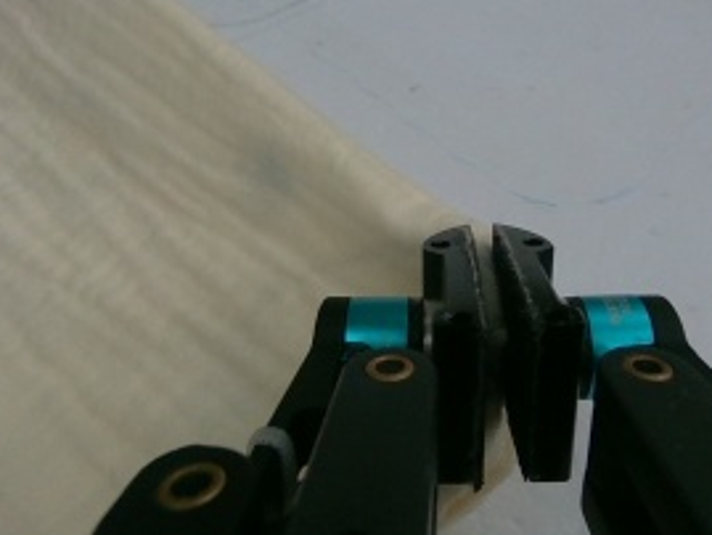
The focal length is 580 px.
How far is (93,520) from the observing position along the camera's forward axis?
121 mm

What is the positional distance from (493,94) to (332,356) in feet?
0.449

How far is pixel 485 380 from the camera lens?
0.086 m

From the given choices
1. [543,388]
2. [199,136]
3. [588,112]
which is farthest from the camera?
[588,112]

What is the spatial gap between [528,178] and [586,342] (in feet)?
0.332

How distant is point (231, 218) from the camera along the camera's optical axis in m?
0.147

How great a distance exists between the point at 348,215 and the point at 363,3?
0.118 meters

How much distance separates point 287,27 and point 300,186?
9.3 cm

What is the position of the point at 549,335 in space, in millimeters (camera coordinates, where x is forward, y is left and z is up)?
(75, -26, -9)

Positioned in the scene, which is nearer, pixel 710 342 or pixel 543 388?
pixel 543 388

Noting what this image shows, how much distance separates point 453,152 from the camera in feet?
0.571

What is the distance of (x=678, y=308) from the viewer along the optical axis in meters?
0.146

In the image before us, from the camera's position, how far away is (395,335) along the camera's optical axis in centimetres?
8.4

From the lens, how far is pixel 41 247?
155 mm

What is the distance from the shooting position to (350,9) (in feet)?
0.689

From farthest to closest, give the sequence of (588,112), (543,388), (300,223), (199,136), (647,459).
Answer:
(588,112) → (199,136) → (300,223) → (543,388) → (647,459)

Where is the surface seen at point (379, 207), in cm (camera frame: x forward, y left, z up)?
(12.7, -0.6, 1.3)

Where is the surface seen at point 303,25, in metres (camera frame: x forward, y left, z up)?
(0.204, 0.018, 0.086)

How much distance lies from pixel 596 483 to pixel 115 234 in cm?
13.2

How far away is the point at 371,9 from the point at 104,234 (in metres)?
0.124

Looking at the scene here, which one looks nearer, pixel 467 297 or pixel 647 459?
pixel 647 459

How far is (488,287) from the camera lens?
10.0cm

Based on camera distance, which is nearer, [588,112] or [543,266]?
[543,266]
